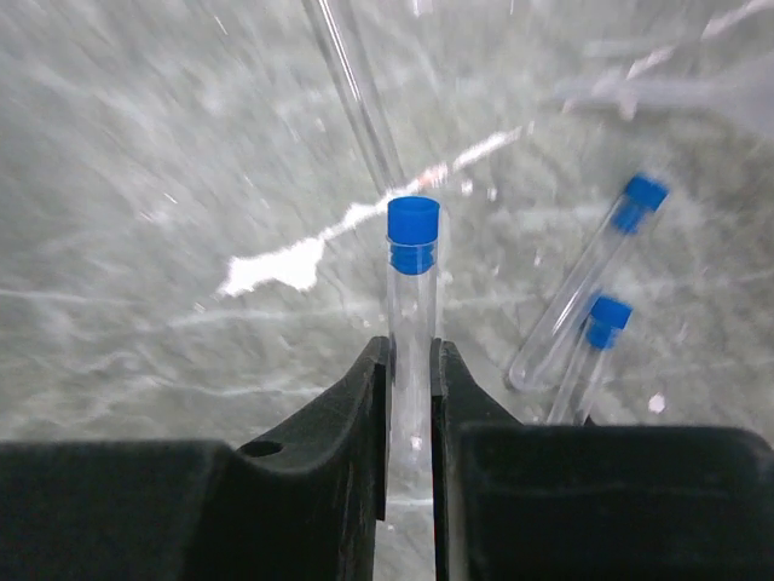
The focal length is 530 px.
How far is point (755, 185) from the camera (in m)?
0.186
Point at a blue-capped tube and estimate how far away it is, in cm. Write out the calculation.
Location: (535, 368)
Endpoints: (525, 390), (647, 178)
Apparent span = sqrt((647 - 525)^2 + (390 - 178)^2) = 245 px
Actual span ≈ 8.7 cm
Depth = focal length * actual span / apparent span = 530 * 8.7 / 245 = 18.8 cm
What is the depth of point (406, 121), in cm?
17.2
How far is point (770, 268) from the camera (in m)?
0.194
